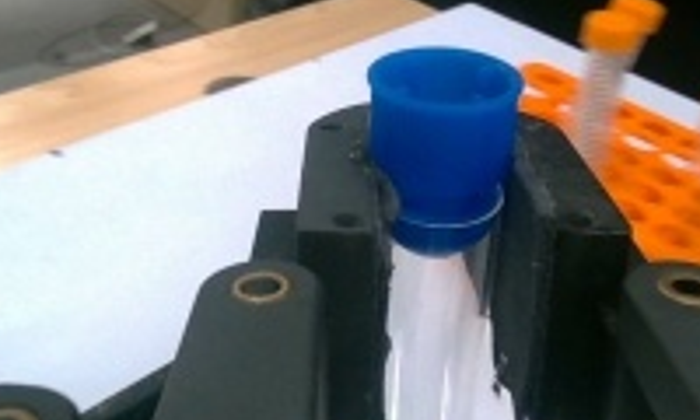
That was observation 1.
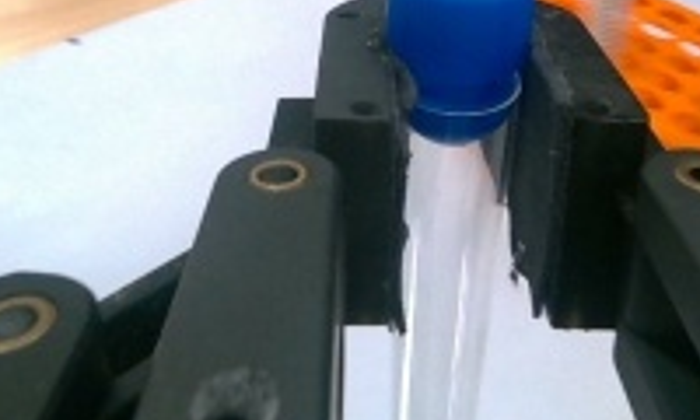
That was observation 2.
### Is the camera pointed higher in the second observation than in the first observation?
no

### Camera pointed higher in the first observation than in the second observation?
yes

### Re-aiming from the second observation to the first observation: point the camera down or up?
up

